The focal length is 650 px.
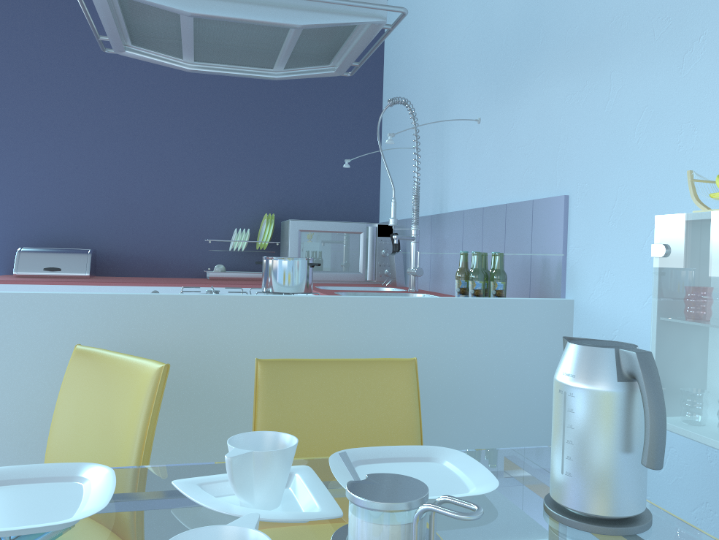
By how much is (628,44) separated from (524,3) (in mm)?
676

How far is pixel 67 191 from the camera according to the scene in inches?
143

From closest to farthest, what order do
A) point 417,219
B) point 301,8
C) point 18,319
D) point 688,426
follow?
point 688,426 → point 18,319 → point 301,8 → point 417,219

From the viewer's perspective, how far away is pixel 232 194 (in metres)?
3.87

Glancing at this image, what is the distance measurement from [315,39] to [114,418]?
1.29m

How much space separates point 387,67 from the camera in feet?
13.1

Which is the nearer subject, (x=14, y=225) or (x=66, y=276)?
(x=66, y=276)

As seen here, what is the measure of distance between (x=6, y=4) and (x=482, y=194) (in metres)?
2.84

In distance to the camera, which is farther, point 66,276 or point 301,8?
point 66,276

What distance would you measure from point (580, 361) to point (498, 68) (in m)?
1.94

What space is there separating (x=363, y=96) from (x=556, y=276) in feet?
7.76

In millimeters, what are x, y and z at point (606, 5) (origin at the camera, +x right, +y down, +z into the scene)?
(704, -754, 1846)

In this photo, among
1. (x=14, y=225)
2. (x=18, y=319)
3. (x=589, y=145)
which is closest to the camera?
(x=18, y=319)

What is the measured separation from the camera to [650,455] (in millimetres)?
750

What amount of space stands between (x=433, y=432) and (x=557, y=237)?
725mm

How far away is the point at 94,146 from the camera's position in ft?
12.1

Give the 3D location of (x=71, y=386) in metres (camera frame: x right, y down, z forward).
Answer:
(-0.62, 0.25, 1.39)

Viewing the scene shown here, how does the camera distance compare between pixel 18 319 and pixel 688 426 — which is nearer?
pixel 688 426

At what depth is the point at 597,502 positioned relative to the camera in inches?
30.9

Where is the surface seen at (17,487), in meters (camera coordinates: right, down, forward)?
(-0.45, 0.29, 0.86)

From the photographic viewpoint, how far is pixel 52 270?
3.35m

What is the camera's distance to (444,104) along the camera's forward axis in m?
3.05

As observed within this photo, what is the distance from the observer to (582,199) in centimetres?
194
